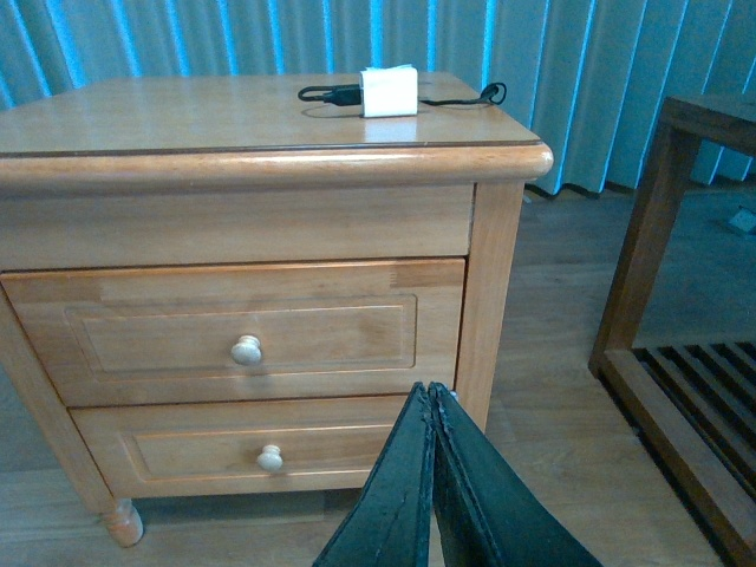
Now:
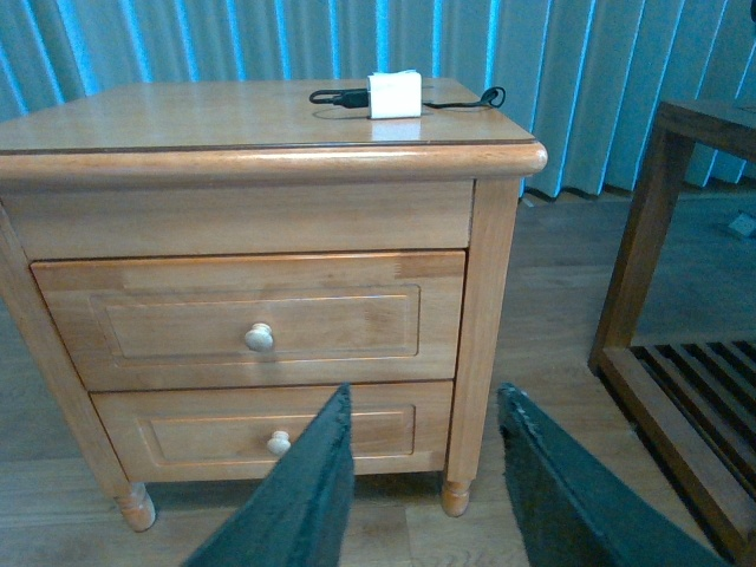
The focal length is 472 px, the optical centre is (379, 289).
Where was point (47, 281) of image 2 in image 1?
[18, 293]
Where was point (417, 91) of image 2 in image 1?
[413, 87]
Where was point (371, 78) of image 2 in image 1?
[364, 74]
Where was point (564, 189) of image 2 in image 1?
[564, 186]
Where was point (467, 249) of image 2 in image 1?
[466, 257]
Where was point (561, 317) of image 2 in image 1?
[561, 317]
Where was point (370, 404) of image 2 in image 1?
[365, 417]
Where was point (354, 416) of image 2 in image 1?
[350, 429]
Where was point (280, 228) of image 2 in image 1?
[267, 236]
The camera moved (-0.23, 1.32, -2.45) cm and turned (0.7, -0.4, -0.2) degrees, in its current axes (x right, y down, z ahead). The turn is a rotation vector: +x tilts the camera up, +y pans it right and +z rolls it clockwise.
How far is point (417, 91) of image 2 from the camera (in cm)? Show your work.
Match in image 1: (413, 87)
Lens distortion: small
Without the rotation = (413, 87) rotated by (-0.7, 0.4, 0.2) degrees = (417, 94)
Disparity in y = 94 - 91 = 3 px, too small to triangulate
Depth ~ 43.0 cm
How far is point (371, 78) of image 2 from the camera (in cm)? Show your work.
Match in image 1: (364, 74)
Lens distortion: small
Without the rotation = (364, 74) rotated by (-0.7, 0.4, 0.2) degrees = (368, 81)
Disparity in x = 368 - 371 = -3 px, too small to triangulate
Depth ~ 42.2 cm
